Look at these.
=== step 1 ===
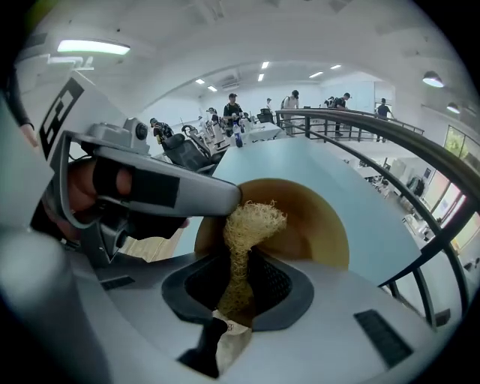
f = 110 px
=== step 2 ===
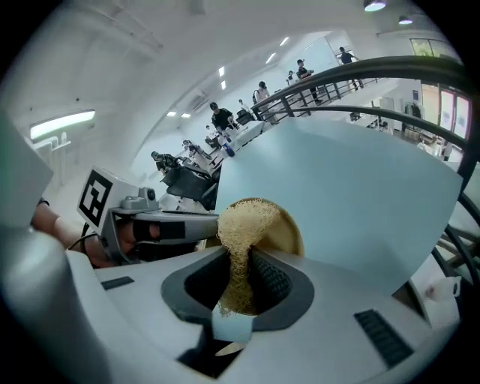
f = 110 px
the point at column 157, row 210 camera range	154 millimeters.
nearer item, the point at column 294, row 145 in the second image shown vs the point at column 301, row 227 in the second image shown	The point at column 301, row 227 in the second image shown.
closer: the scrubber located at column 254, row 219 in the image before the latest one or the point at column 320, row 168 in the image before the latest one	The scrubber located at column 254, row 219 in the image before the latest one.
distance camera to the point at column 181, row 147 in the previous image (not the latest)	1447 millimeters.
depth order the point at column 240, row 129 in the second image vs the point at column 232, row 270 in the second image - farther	The point at column 240, row 129 in the second image.
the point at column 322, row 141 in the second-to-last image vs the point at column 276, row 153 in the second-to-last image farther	The point at column 322, row 141 in the second-to-last image.
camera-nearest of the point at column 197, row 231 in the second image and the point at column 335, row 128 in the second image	The point at column 197, row 231 in the second image.
